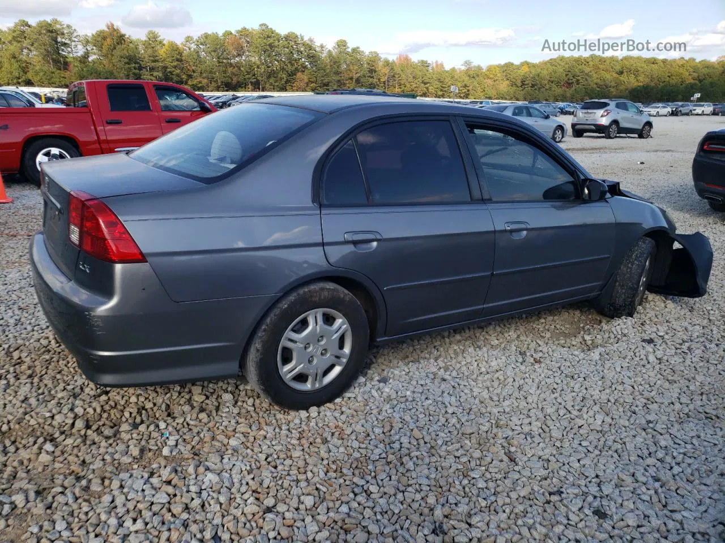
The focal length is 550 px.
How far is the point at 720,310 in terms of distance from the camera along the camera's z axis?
15.5 ft

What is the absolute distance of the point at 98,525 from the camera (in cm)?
215

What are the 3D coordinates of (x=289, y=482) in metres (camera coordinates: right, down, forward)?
(-0.32, 0.94, 2.47)

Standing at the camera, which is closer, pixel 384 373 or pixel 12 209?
pixel 384 373

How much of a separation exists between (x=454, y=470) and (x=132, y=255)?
1.75 metres

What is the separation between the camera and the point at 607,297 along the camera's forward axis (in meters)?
4.34

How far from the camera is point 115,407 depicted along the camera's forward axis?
9.55ft

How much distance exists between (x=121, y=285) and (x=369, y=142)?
1477mm

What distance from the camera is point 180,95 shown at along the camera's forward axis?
1009 cm

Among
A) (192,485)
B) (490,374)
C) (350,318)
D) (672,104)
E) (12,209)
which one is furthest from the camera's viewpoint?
(672,104)

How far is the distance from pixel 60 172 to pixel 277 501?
6.61 feet

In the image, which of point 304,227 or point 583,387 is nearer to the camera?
point 304,227

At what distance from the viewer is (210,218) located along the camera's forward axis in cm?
248

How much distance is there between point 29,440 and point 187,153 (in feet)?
5.44

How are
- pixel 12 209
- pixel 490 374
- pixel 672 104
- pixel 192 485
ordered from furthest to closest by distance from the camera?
pixel 672 104
pixel 12 209
pixel 490 374
pixel 192 485

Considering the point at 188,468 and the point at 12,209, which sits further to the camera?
the point at 12,209

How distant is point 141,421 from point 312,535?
1153 millimetres

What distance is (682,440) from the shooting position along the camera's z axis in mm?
2918

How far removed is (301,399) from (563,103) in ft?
241

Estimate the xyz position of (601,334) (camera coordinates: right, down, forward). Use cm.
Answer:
(181, 48, 421)

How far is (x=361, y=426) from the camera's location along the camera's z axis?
290 cm

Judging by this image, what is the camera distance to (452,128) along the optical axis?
11.1 ft

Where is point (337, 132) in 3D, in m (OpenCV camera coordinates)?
(-0.13, -0.74, 2.92)
